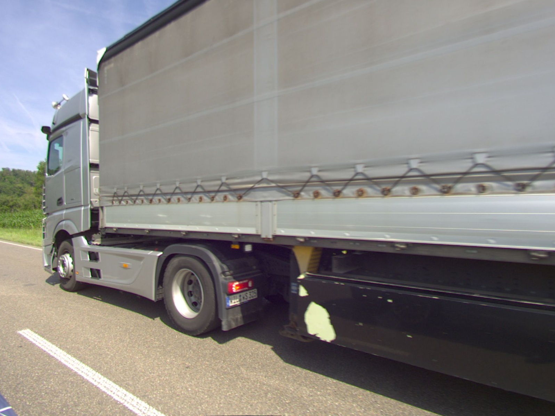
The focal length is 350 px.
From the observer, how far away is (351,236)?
292cm

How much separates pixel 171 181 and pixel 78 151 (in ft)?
6.40

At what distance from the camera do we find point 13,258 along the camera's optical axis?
11276 mm

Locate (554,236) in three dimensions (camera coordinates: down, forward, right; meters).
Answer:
(0.16, 2.10, 1.57)

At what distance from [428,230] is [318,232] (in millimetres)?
830

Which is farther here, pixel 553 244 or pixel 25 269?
pixel 25 269

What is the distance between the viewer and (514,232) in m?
2.22

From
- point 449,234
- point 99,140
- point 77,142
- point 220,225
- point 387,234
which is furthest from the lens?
point 77,142

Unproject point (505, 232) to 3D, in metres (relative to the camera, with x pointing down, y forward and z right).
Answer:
(0.15, 2.25, 1.40)

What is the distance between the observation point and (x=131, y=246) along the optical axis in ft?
20.2

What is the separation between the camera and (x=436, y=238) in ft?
8.25

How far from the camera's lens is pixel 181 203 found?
5.71 metres

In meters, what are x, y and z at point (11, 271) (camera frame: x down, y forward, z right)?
(1.62, 8.51, -6.93)

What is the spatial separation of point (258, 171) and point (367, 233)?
1217mm

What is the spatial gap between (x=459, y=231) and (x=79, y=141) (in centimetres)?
601

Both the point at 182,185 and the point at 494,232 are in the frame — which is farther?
the point at 182,185

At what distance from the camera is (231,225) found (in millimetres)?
3465

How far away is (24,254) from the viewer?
40.5ft

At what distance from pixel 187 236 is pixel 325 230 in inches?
151

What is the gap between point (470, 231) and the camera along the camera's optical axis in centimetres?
238

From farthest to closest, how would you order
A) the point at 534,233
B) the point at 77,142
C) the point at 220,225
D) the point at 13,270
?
the point at 13,270
the point at 77,142
the point at 220,225
the point at 534,233

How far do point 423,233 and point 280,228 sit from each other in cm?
117
